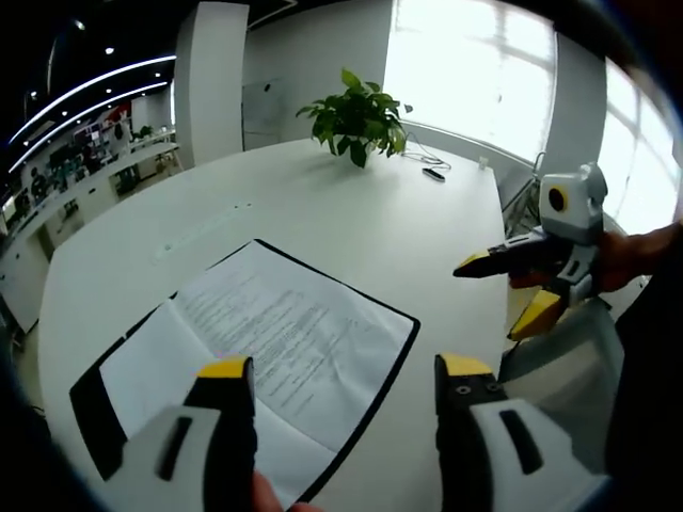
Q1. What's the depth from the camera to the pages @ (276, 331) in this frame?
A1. 24.8 cm

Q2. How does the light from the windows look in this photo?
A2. Very bright and overexposed.

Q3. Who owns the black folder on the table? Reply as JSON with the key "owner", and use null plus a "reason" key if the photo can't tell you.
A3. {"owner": null, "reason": "The photo doesn't show who owns the folder."}

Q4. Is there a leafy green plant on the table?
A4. Yes, a leafy green plant is on the table.

